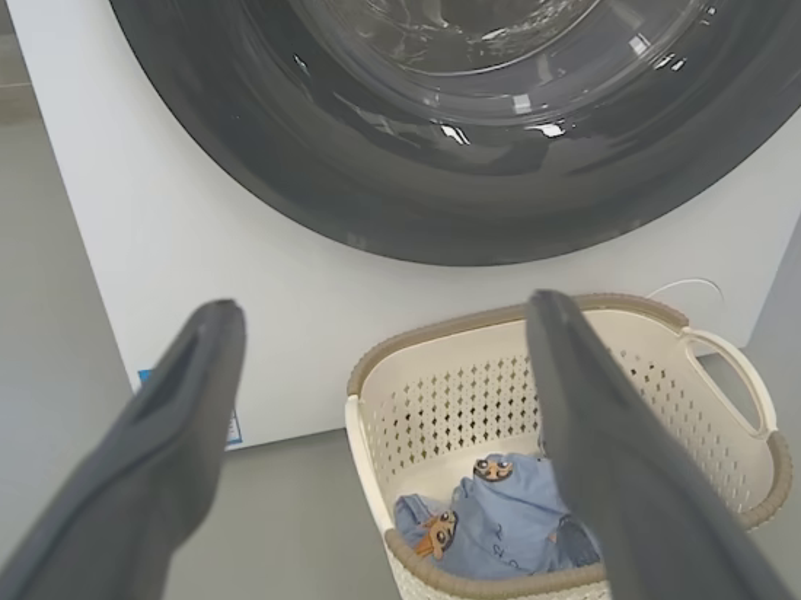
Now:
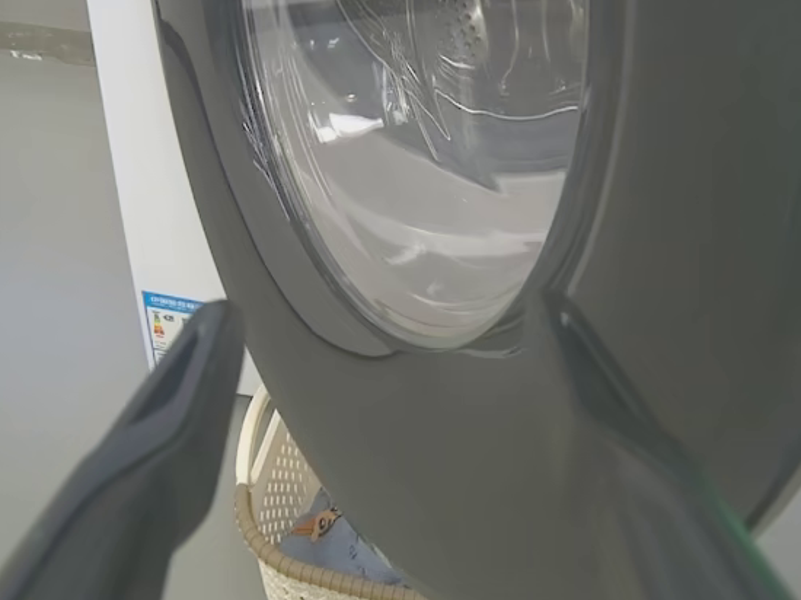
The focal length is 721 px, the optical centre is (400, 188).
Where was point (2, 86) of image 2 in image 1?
out of view
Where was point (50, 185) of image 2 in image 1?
out of view
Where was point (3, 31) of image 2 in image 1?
out of view
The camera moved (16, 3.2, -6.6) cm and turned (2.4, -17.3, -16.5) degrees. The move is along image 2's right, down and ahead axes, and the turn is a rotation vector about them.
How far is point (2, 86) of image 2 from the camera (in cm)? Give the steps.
Match in image 1: out of view, so can't triangulate
Depth ~ 126.7 cm
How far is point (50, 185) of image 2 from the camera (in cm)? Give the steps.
Match in image 1: out of view, so can't triangulate
Depth ~ 100.7 cm
